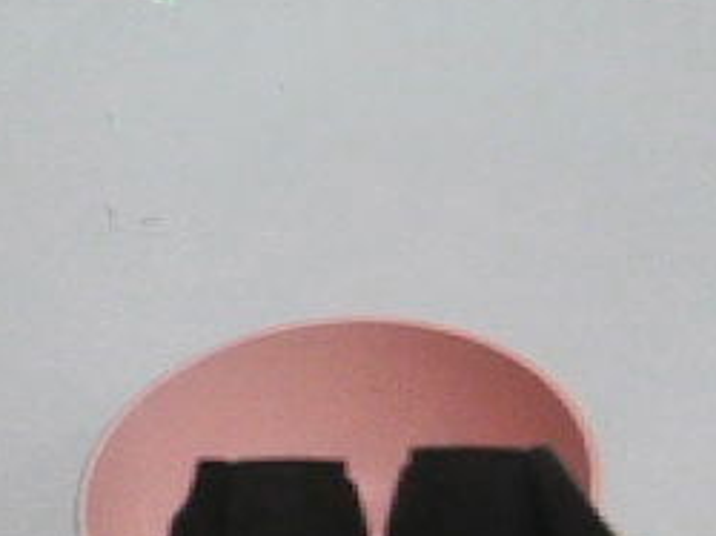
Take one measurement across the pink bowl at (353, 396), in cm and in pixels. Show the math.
True span ≈ 13.6 cm
Edge pixels: (80, 500), (553, 386)
Span in the image = sqrt((553 - 80)^2 + (500 - 386)^2) = 487 px
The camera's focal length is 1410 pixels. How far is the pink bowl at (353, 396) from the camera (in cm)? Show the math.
Depth = focal length * true span / span in the image = 1410 * 13.6 / 487 = 39.4 cm
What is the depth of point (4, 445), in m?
0.481
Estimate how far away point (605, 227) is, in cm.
57.6
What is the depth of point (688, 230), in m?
0.569
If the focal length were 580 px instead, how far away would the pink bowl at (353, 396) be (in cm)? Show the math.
Depth = focal length * true span / span in the image = 580 * 13.6 / 487 = 16.2 cm
